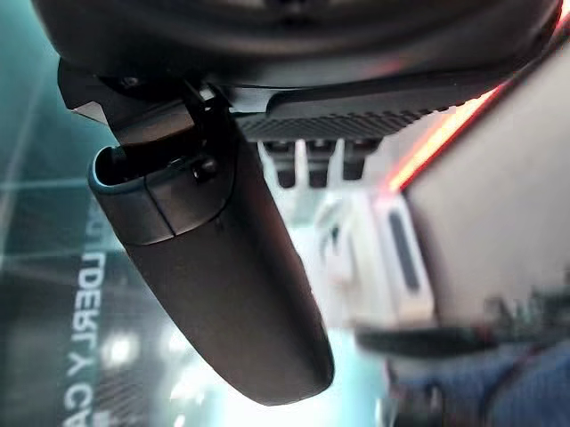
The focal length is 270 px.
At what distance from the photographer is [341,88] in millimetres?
59

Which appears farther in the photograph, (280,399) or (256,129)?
(280,399)

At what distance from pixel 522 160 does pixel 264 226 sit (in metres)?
0.697

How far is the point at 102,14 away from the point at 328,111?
0.047 meters

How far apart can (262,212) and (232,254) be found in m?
0.014

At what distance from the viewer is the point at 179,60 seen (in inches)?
1.96

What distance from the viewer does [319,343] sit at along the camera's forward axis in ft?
0.356

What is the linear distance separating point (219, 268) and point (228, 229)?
11mm

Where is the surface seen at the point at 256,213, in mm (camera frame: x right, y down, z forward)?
(-7, -2, 69)

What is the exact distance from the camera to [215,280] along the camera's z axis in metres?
0.070

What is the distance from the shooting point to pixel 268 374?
0.092 metres

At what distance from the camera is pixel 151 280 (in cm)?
7.0

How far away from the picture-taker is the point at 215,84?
0.056 m

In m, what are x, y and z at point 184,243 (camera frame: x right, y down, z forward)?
(-0.023, 0.005, 0.063)

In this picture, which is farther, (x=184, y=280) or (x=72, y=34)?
(x=184, y=280)

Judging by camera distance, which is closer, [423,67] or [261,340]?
[423,67]

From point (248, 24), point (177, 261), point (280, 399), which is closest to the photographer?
point (248, 24)

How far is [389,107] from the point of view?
2.58 inches

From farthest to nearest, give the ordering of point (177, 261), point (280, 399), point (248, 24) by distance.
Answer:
point (280, 399) > point (177, 261) > point (248, 24)

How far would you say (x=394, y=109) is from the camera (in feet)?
0.220

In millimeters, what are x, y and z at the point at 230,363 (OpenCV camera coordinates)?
(-18, 46, 88)

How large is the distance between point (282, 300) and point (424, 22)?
7.1 cm

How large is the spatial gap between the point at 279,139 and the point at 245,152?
2.5 centimetres
